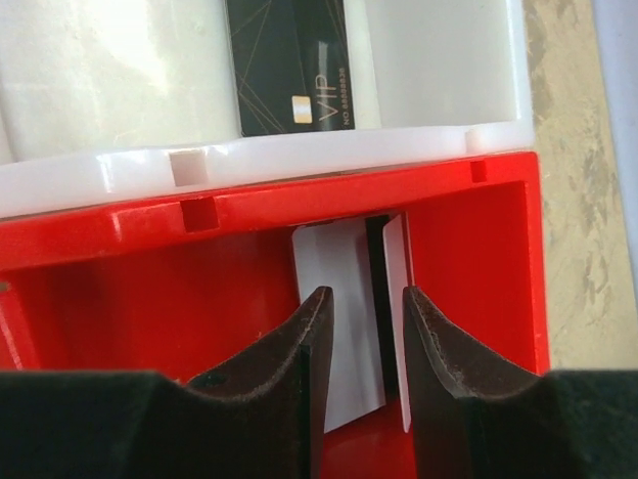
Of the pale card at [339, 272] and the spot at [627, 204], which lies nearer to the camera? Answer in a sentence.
That's the pale card at [339, 272].

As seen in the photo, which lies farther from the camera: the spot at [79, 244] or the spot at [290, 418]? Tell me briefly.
Farther: the spot at [79, 244]

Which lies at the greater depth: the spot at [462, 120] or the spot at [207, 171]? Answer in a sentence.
That would be the spot at [462, 120].

